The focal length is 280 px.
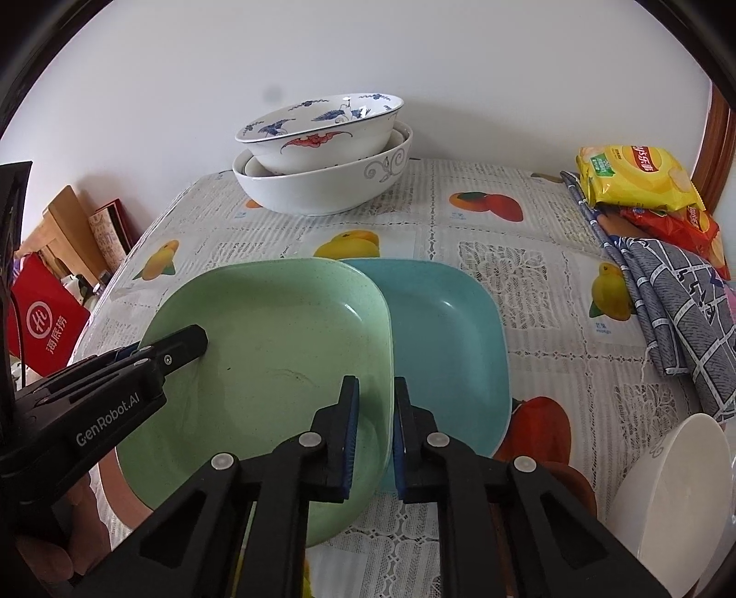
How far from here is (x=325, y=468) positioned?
6.9 centimetres

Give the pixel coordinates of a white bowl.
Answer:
[680, 487]

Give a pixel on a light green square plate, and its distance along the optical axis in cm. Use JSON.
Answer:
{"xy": [275, 349], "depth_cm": 15.2}

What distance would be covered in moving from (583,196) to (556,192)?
0.039m

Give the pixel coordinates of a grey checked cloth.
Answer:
(671,299)

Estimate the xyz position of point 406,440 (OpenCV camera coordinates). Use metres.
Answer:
(0.010, 0.037, 0.078)

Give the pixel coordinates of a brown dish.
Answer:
(571, 482)

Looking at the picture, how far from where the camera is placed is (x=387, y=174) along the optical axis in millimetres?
234

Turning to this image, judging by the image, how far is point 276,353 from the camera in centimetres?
15.1

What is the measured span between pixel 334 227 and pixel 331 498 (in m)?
0.238

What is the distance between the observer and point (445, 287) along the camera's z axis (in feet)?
0.612

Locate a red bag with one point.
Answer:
(46, 322)

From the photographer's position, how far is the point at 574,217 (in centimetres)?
26.1

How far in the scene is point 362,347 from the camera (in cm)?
14.3

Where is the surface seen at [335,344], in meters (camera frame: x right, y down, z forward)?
(-0.020, 0.016, 0.149)

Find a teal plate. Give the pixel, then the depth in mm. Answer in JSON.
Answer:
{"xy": [451, 349], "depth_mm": 176}

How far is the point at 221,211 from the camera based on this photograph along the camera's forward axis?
316mm

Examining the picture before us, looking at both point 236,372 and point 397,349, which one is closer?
point 236,372

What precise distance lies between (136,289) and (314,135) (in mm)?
265

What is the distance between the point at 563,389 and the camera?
15.3cm

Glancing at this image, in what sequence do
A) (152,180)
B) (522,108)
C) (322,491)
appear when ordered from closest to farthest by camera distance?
(322,491)
(522,108)
(152,180)

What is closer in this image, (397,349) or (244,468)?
(244,468)

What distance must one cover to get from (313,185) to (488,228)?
165 millimetres
